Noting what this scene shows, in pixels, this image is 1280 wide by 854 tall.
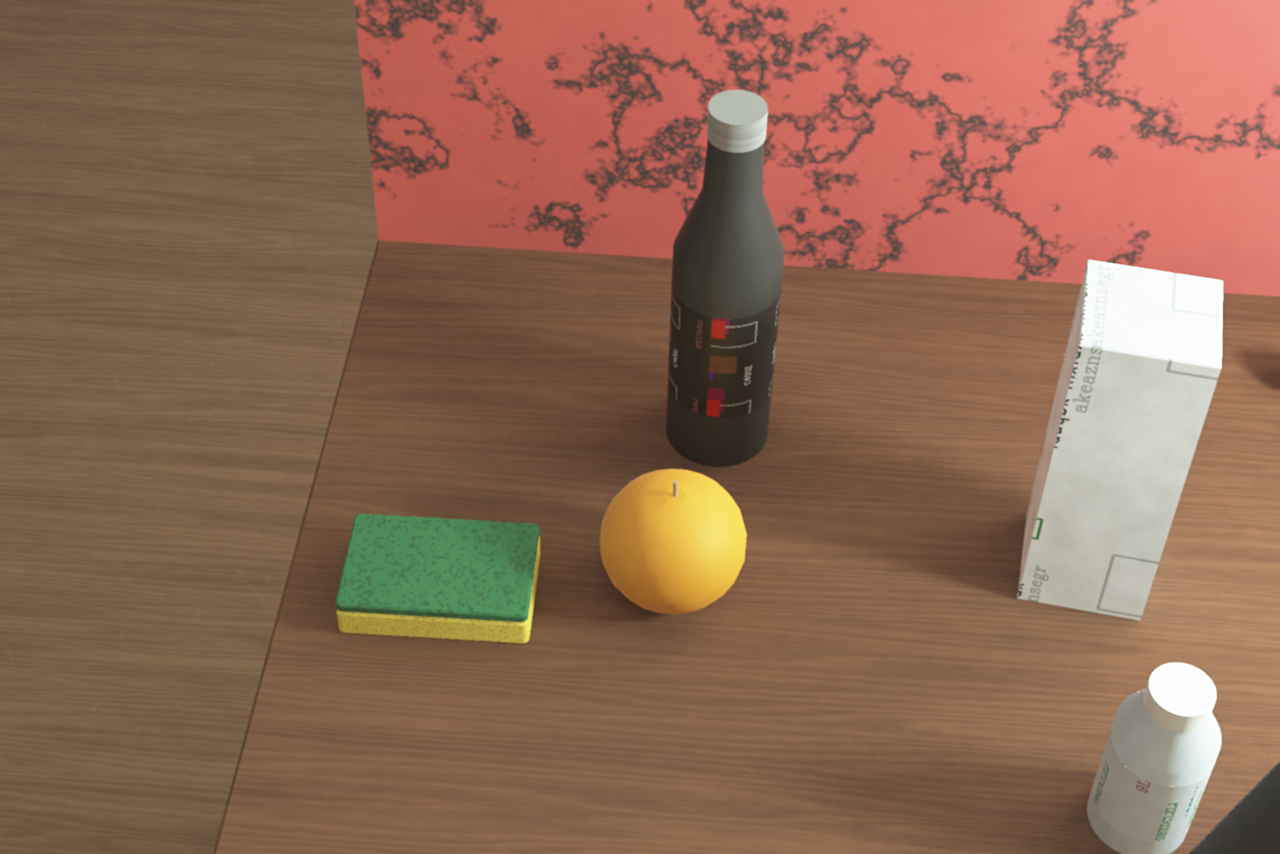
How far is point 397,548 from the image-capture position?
3.364 ft

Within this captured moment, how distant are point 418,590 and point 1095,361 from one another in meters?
0.36

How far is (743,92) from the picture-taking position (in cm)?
97.2

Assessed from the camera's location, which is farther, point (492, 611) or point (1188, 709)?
point (492, 611)

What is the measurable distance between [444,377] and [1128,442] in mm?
418

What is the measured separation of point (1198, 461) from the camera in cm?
111.5

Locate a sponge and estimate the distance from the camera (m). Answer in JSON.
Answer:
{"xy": [439, 578], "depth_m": 1.011}

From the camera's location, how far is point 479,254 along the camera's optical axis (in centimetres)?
123.5

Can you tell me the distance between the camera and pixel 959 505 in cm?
108.7

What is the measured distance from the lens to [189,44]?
266.7cm

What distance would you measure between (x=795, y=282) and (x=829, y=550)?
0.23m

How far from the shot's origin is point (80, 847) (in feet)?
5.76

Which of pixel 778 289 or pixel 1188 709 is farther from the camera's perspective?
pixel 778 289

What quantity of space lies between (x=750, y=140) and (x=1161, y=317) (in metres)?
0.22

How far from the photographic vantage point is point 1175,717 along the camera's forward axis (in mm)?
862

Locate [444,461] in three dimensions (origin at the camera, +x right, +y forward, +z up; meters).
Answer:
(-0.113, 1.105, -0.020)

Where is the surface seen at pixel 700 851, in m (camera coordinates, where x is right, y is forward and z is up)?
(0.029, 0.925, -0.205)
